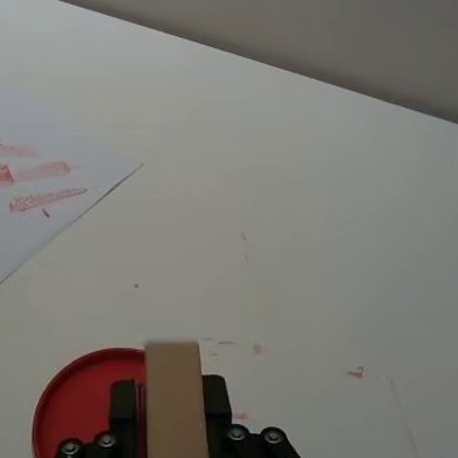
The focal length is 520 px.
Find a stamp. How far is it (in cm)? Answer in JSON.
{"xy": [172, 420], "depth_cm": 14.5}
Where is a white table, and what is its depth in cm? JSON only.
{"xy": [365, 249], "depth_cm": 26.7}
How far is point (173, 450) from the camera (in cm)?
13.9
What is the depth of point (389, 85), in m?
0.37
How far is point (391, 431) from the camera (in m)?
0.20
